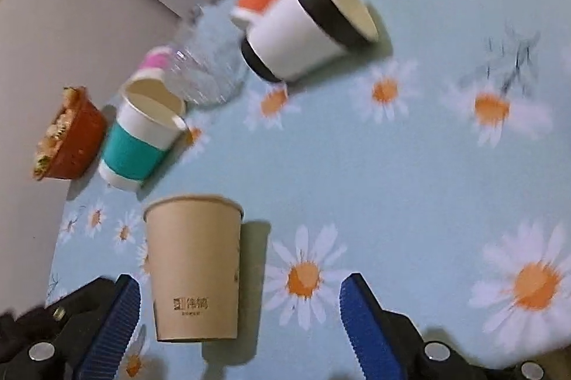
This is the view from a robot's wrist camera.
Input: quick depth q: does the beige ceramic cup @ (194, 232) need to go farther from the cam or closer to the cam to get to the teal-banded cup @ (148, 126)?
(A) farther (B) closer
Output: A
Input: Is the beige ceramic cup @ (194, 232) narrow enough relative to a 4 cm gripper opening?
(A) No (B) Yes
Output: A
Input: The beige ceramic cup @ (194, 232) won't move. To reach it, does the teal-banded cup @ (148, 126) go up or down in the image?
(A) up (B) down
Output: B
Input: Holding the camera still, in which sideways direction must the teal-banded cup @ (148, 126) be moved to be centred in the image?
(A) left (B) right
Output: B
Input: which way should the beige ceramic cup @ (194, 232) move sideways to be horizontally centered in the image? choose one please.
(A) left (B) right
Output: B
